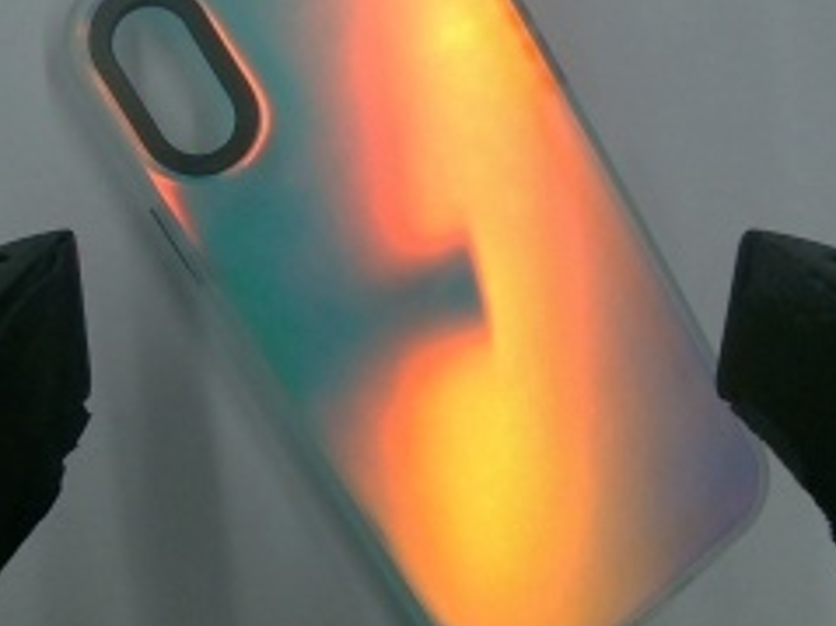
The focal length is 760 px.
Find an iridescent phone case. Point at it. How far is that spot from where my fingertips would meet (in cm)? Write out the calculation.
Where the fingertips would meet: at (394, 260), depth ≈ 11.2 cm
Iridescent phone case: at (404, 232), depth ≈ 14.1 cm
Forward = object depth - fingertip depth = 14.1 - 11.2 = 2.9 cm
Right of the fingertips ≈ 0.4 cm
Down from the fingertips ≈ -0.3 cm
Straight-line distance = √(forward² + right² + down²) = √(2.9² + 0.4² + (-0.3)²) = 2.9 cm
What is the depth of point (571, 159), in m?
0.148
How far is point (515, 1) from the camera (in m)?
0.148
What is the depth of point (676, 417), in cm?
15.3
